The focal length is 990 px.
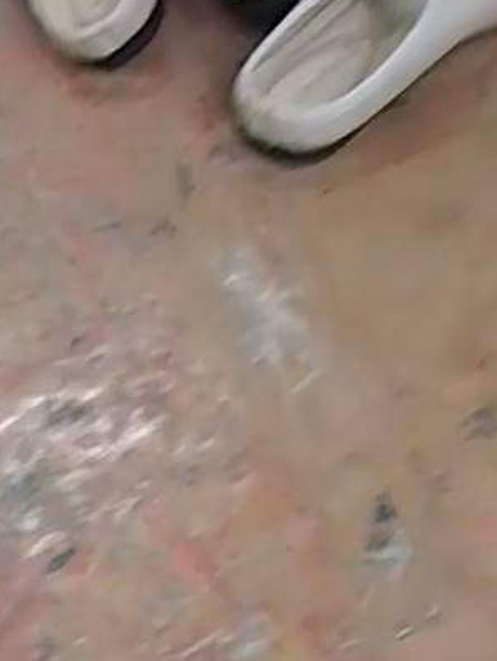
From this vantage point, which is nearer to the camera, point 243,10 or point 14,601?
point 14,601

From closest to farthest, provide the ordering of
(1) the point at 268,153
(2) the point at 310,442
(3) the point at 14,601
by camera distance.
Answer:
(3) the point at 14,601 < (2) the point at 310,442 < (1) the point at 268,153

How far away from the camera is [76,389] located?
1.359 feet

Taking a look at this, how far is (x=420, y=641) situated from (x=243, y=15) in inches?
12.44

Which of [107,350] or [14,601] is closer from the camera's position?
[14,601]

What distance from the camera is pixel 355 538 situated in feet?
1.251

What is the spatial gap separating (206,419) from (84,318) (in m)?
0.073

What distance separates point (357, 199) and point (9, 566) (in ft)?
0.750

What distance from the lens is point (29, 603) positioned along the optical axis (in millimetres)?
359

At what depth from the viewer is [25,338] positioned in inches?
16.69

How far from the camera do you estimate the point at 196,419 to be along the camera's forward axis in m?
0.406

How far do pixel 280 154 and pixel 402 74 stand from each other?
63 mm

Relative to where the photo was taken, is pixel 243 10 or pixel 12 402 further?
pixel 243 10

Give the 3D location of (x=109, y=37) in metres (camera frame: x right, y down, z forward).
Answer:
(-0.066, -0.134, 0.484)

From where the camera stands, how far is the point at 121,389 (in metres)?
0.413

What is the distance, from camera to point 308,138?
18.61 inches

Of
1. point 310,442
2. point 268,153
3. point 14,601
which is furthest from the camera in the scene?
point 268,153

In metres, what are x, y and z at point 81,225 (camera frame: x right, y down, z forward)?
(-0.077, -0.047, 0.459)

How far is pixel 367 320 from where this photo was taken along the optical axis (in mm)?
436

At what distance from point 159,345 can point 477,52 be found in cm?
22.2

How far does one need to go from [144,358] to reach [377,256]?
0.113 meters

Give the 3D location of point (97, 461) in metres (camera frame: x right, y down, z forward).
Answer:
(-0.061, 0.053, 0.397)

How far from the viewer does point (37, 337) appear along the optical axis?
1.393ft
